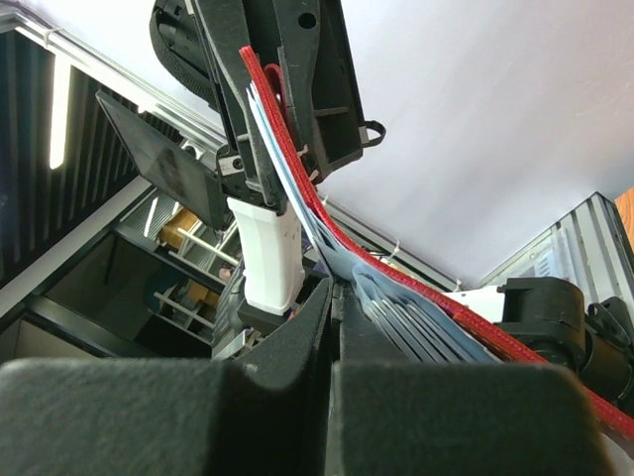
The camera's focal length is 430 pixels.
Seen from the camera, which is farther off, the spot at pixel <582, 76> or the spot at pixel <352, 178>? Answer: The spot at pixel <352, 178>.
Camera distance of the spot at pixel <522, 85>? Answer: Around 0.549 metres.
Work out whether the spot at pixel <396, 85> or the spot at pixel <478, 236> is the more distant one. Answer: The spot at pixel <478, 236>.
What's the depth to the spot at pixel <58, 41>? Answer: Around 0.715 metres.
how far is it the spot at pixel <582, 76> to the spot at pixel <58, 41> Answer: Around 0.789 metres.
How far away does the spot at pixel <541, 244> sit from the point where this was shot? Answer: Around 0.665 metres.
how far away is the spot at pixel <478, 236> from the spot at pixel <522, 85> Answer: Around 0.266 metres.
